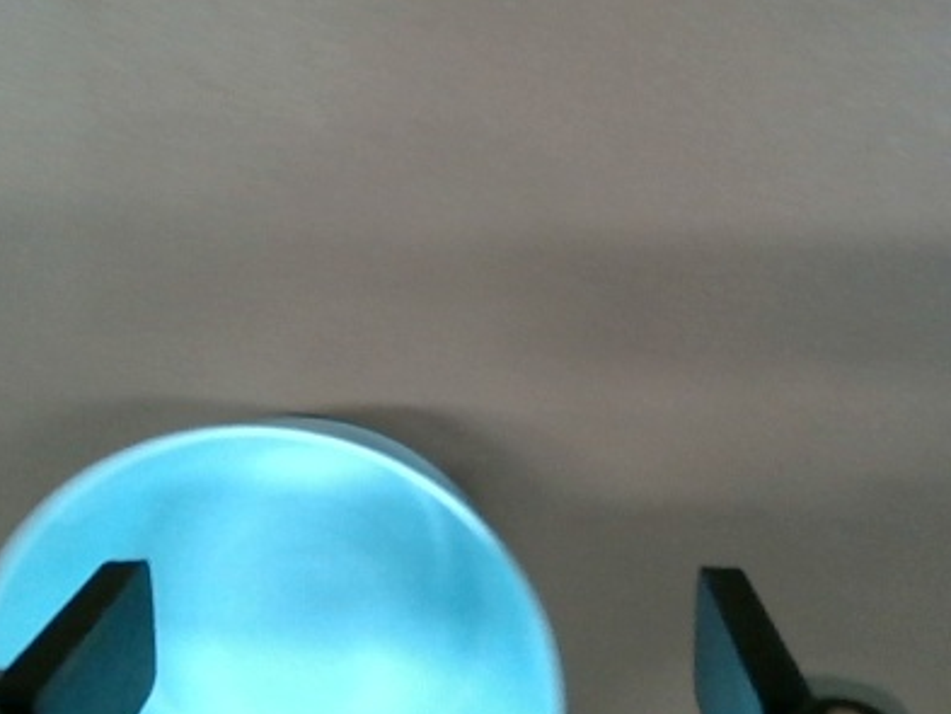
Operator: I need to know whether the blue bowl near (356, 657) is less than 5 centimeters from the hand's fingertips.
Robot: No
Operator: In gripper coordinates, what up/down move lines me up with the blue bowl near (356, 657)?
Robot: Down by 4.7 centimeters
